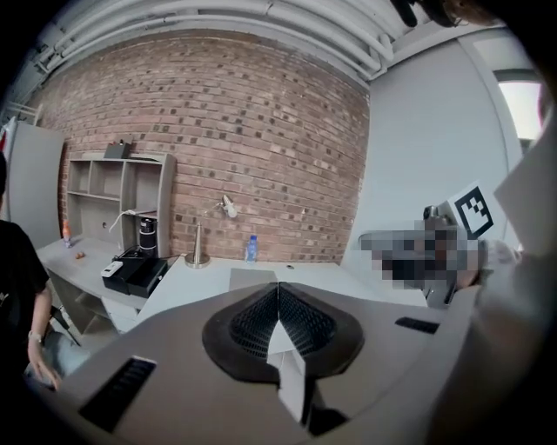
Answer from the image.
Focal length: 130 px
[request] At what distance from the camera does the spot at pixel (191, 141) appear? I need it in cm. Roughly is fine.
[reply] 61 cm
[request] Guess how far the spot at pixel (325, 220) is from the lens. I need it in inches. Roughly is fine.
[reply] 39 in
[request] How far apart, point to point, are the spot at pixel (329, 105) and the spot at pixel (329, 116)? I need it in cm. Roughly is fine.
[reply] 10 cm
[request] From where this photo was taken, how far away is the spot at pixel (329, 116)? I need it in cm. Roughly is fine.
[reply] 82 cm
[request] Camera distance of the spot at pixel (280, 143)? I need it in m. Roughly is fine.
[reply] 0.77 m
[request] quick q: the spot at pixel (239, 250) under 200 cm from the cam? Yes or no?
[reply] yes
